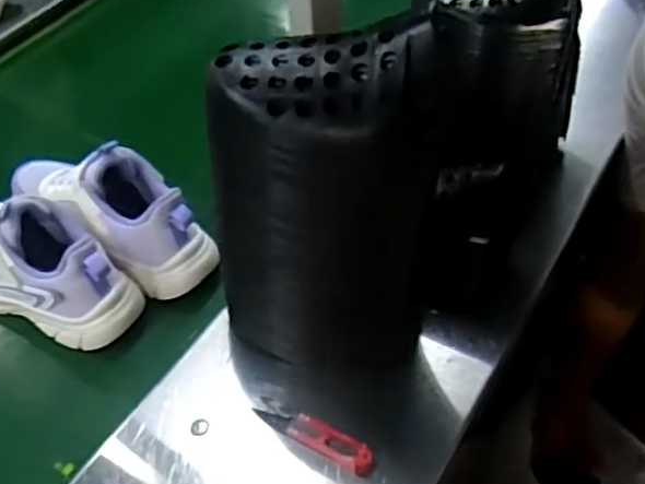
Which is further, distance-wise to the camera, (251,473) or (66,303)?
(66,303)

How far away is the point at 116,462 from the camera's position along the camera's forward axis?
0.51 m

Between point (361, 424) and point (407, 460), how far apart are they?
0.155 feet

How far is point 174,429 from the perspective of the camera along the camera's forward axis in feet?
1.74

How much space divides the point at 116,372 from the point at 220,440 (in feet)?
0.48

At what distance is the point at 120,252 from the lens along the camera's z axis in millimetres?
631

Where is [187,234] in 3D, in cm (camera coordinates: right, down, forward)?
(-12.4, -0.6, 63.6)

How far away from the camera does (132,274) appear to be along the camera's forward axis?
25.18 inches

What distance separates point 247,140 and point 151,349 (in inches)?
10.37

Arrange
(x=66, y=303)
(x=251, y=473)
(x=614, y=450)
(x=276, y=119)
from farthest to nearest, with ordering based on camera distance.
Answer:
(x=614, y=450) → (x=66, y=303) → (x=251, y=473) → (x=276, y=119)

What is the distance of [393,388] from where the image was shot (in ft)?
1.84

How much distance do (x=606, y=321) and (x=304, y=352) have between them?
45.0 cm

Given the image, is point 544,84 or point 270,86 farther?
point 544,84

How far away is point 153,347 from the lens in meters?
0.63

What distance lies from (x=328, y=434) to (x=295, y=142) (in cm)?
22.0

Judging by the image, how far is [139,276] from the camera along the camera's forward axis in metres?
0.64

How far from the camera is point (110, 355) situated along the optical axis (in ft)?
2.06

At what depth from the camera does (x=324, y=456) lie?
1.662ft

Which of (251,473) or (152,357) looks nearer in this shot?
(251,473)

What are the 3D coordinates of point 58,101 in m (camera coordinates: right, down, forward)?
(-0.385, -0.202, 1.026)

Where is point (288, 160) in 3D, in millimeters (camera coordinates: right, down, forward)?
(-22, -51, 451)

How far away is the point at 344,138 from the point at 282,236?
9.1 centimetres

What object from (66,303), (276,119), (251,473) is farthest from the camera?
(66,303)
